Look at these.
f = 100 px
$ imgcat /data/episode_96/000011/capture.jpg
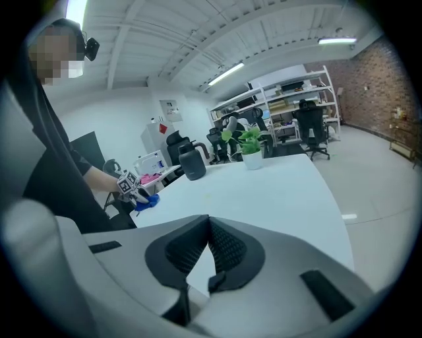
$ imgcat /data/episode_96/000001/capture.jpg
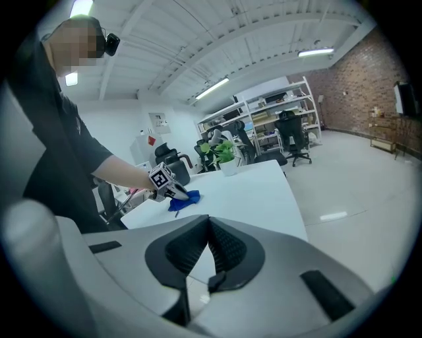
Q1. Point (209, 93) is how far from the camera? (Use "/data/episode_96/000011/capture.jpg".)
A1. 3.466 m.

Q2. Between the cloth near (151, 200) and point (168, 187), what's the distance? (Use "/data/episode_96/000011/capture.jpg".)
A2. 0.157 m.

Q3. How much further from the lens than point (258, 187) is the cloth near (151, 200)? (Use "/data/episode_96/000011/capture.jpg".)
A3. 0.152 m.

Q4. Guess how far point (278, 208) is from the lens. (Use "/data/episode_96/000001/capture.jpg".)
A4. 0.219 m.

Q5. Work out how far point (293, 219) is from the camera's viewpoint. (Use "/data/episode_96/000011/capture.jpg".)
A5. 0.169 m.

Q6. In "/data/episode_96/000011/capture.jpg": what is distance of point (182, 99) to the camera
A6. 2.379 m.

